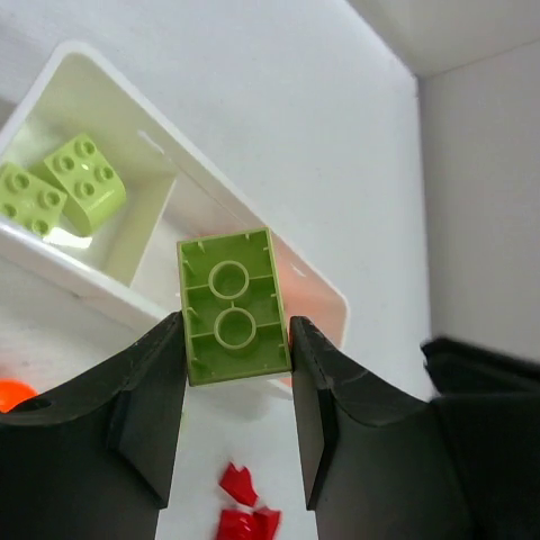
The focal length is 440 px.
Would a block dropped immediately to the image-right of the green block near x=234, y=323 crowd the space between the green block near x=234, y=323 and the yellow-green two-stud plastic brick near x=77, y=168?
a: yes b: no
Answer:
b
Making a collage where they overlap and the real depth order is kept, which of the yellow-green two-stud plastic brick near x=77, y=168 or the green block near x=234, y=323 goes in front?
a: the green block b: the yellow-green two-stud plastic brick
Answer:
a
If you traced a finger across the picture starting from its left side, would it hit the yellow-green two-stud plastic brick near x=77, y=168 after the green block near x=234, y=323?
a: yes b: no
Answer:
b
